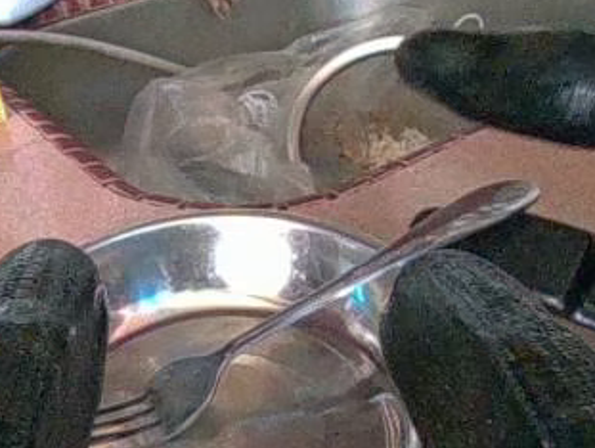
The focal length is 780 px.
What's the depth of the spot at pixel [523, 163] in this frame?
341mm.
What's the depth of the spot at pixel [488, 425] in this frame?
80mm.
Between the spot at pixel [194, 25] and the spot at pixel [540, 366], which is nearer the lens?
The spot at pixel [540, 366].
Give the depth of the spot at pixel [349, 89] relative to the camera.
613mm.
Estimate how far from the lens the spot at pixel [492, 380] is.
79mm.
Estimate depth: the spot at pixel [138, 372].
233mm.
